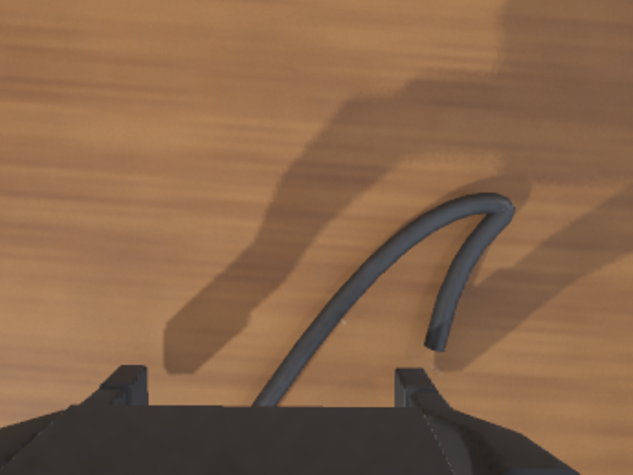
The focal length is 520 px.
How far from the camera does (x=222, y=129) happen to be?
0.508ft

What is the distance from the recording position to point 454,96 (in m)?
0.156

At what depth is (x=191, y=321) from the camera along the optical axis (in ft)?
0.528

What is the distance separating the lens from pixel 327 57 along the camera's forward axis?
154 millimetres

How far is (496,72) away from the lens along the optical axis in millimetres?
156

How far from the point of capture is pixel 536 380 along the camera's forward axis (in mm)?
167

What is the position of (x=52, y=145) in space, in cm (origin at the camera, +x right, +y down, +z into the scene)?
(-8.0, -2.8, 15.4)

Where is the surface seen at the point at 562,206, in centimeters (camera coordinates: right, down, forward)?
(7.4, -1.0, 16.1)

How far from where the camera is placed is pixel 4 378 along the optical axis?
6.33 inches

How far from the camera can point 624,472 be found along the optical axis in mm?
171

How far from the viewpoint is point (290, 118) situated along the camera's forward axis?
6.11 inches
